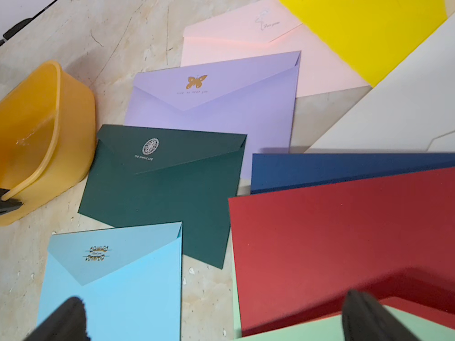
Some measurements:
The tool-frame vertical offset from the gripper line to the pink envelope located at (258, 28) comes out to 4.2 cm up.
The estimated depth of the pink envelope located at (258, 28) from the camera is 31.3 cm.
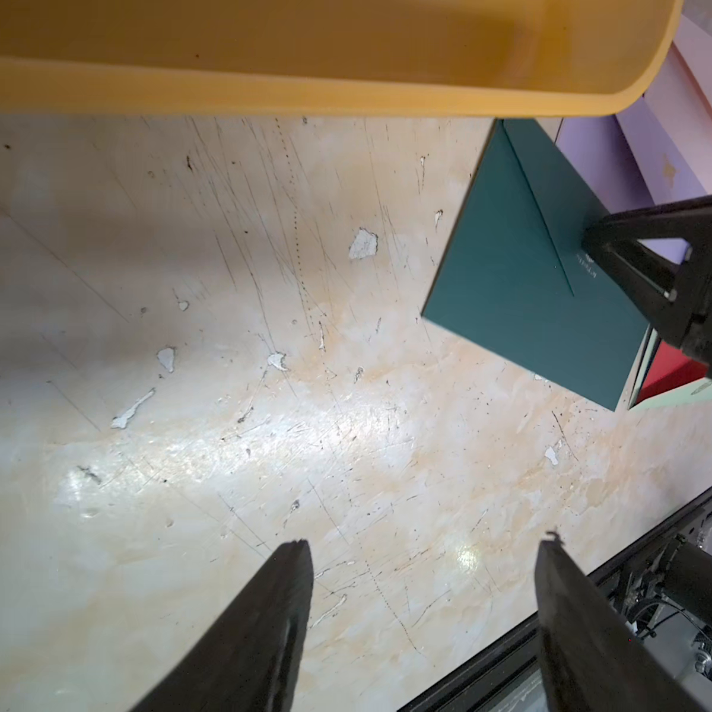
The tool-frame vertical offset from the gripper line to the dark green envelope located at (522, 292) comes out to 0.8 cm up.
The estimated depth of the dark green envelope located at (522, 292) from the camera is 22.9 cm.
